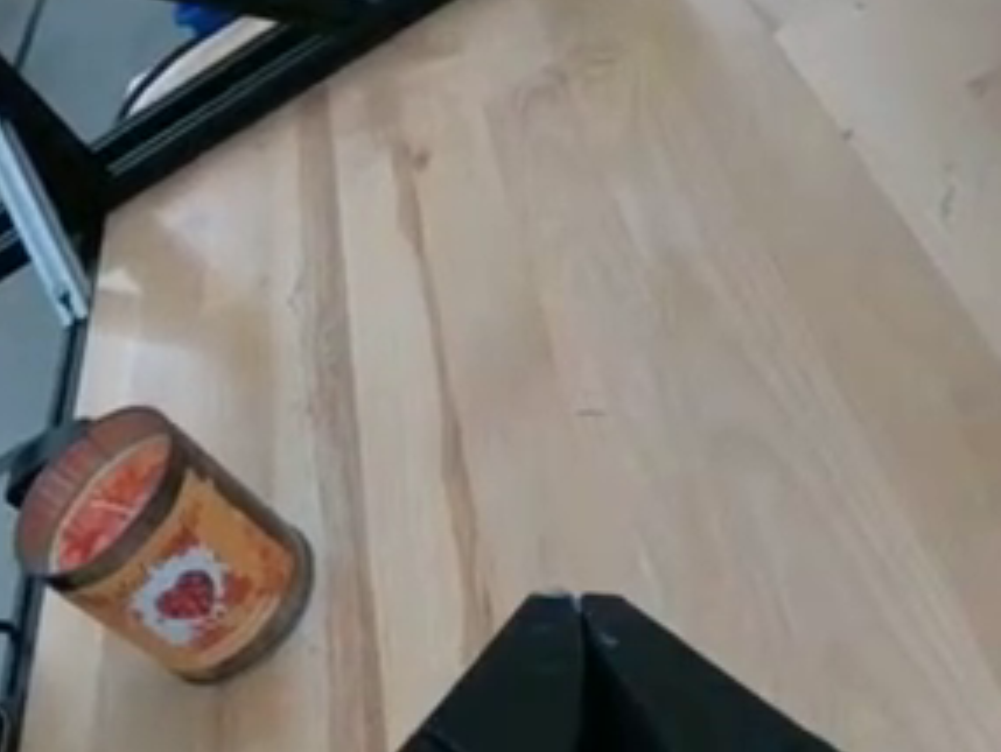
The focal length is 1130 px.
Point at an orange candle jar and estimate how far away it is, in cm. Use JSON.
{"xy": [152, 540], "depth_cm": 40.2}
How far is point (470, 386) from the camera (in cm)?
48.3
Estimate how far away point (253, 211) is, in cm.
68.0
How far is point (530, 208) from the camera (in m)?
0.540
